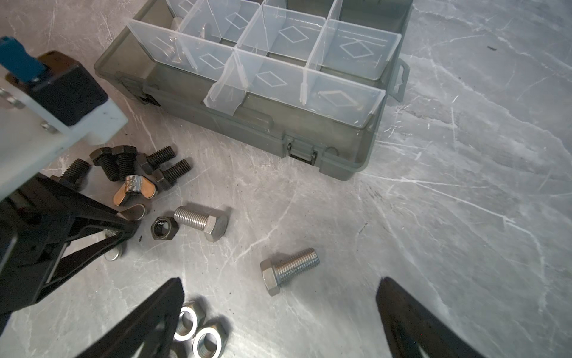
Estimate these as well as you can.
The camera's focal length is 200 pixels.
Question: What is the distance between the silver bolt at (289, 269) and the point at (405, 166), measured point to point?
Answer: 151 millimetres

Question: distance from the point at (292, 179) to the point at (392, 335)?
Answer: 145 millimetres

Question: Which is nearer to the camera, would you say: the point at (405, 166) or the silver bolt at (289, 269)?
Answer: the silver bolt at (289, 269)

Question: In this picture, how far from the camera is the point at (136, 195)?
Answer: 220 millimetres

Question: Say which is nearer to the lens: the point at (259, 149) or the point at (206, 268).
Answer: the point at (206, 268)

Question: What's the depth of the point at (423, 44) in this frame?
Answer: 255 millimetres

